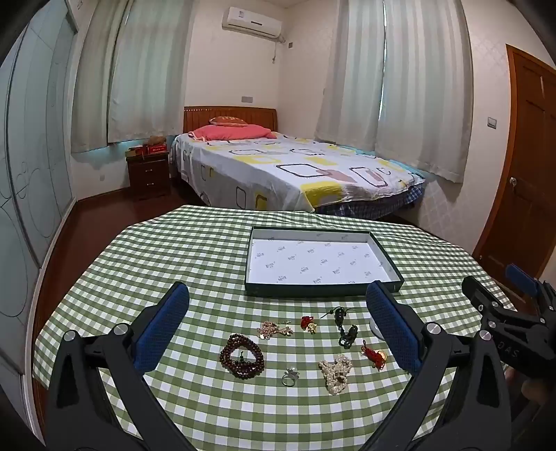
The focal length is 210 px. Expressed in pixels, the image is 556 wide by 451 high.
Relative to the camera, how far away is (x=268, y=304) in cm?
36.9

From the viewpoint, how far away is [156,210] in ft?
5.698

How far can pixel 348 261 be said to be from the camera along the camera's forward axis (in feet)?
1.625

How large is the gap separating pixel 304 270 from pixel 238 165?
0.777 m

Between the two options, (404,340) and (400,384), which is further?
(400,384)

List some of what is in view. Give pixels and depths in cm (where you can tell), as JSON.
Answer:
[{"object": "dark green knotted cord", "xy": [348, 338]}, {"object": "ring", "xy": [289, 377]}, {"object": "brown bead bracelet", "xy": [242, 356]}, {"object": "bed", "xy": [295, 170], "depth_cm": 97.0}, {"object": "nightstand", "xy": [148, 175], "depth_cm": 186.4}]

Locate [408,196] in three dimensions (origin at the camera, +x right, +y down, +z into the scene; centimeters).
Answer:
(101.7, -21.4, 143.9)

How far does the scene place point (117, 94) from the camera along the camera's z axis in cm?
143.5

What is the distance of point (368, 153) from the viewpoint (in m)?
1.906

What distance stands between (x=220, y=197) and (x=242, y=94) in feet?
6.513

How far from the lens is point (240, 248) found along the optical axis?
0.516m

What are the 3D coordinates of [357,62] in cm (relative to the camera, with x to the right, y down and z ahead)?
(80.3, -163.2, 159.6)

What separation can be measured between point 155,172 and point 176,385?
216.1 cm

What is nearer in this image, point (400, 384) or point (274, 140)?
point (400, 384)

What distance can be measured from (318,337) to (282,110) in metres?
3.071

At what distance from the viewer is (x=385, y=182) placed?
123.4cm

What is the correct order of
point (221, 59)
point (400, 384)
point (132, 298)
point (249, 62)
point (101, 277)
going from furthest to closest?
1. point (249, 62)
2. point (221, 59)
3. point (101, 277)
4. point (132, 298)
5. point (400, 384)

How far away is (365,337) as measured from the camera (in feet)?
1.001
